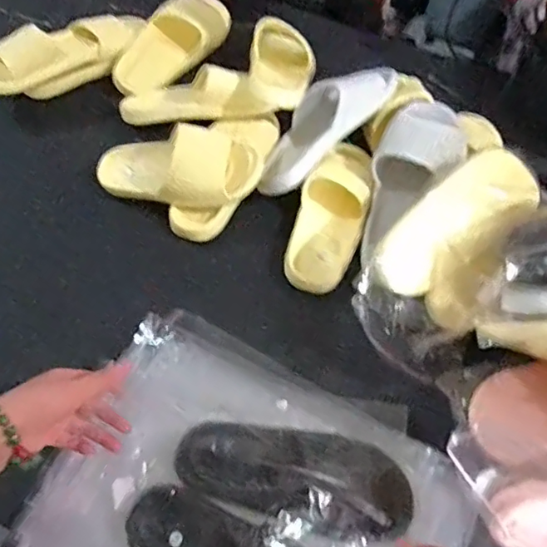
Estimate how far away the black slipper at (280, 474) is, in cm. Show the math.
Edges: (174, 467), (413, 497)
True size across the view: about 25.6 cm
Size in the image = sqrt((413 - 174)^2 + (497 - 467)^2) = 241 px
Focal length: about 540 px
Distance from the camera = focal length * true size / size in the image = 540 * 25.6 / 241 = 57.4 cm
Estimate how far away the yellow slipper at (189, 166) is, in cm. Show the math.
Edges: (102, 156), (258, 178)
True size across the view: about 22.1 cm
Size in the image = sqrt((258 - 102)^2 + (178 - 156)^2) = 158 px
Distance from the camera = focal length * true size / size in the image = 540 * 22.1 / 158 = 75.5 cm
